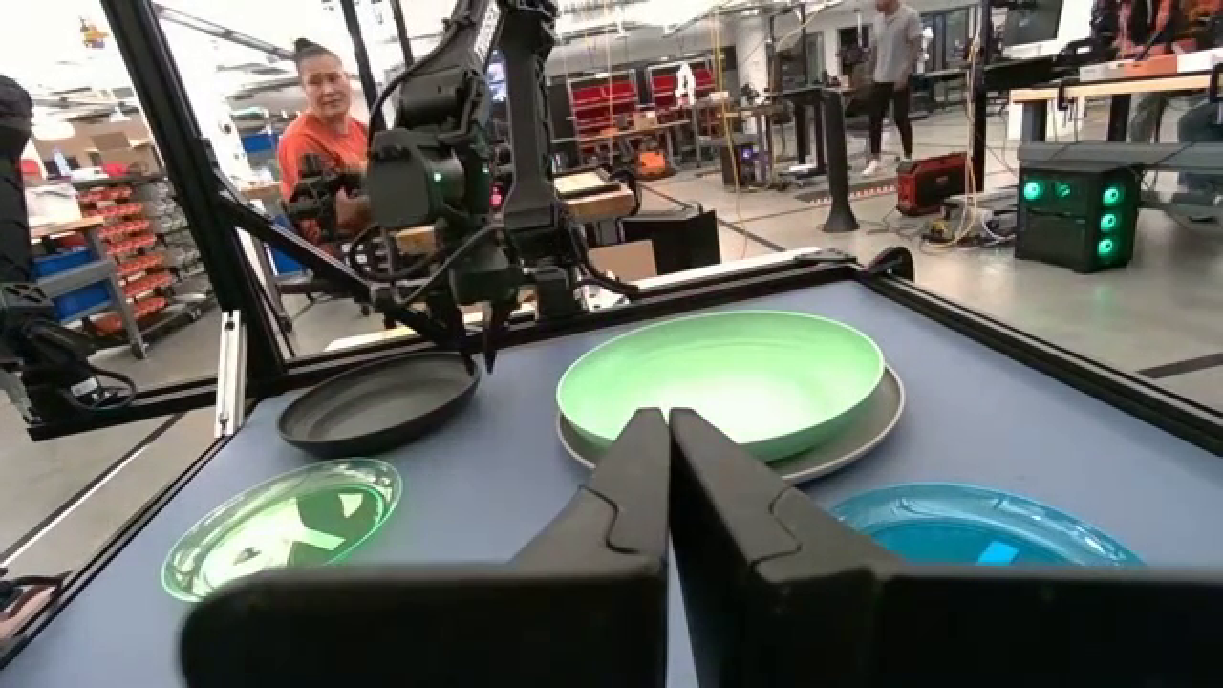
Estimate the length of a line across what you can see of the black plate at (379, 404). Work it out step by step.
Real span ≈ 18.8 cm
Opposite edges: (284, 438), (478, 373)
Span in pixels = √((478 - 284)² + (438 - 373)²) = 205 px
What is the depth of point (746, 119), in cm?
471.3
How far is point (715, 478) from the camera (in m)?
0.079
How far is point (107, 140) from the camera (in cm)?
402.2
